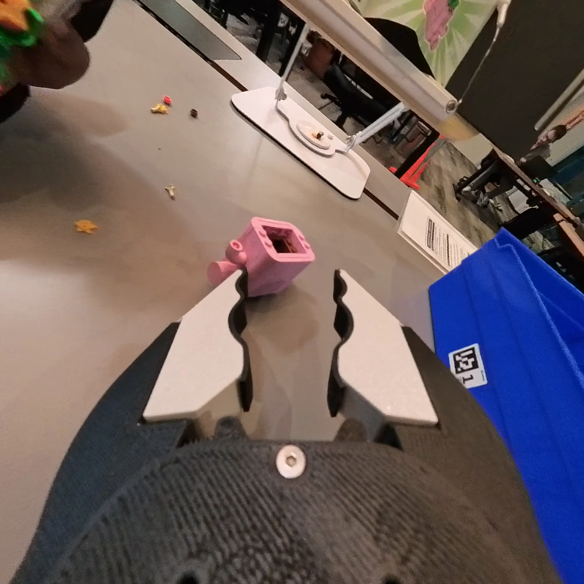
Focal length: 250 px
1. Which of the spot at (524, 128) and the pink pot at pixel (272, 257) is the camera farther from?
the spot at (524, 128)
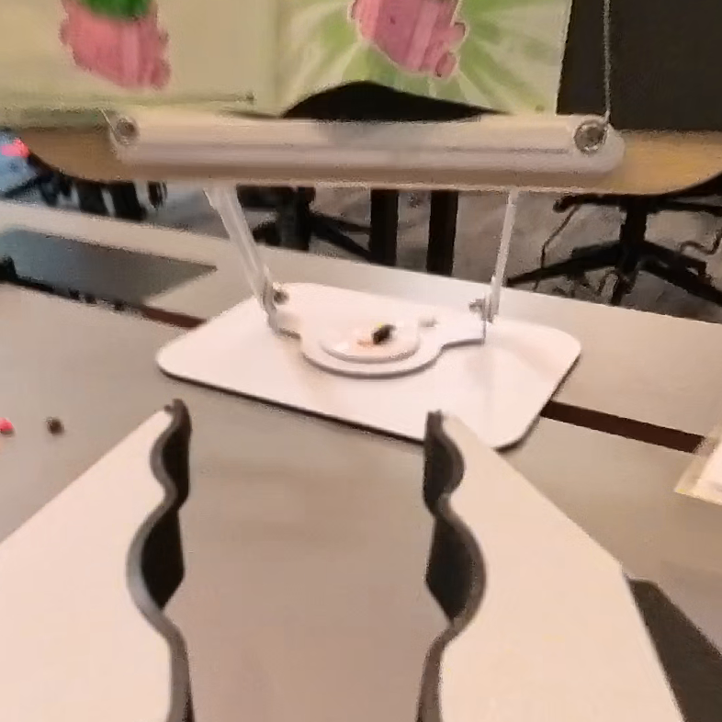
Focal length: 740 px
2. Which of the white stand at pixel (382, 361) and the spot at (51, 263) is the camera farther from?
the spot at (51, 263)
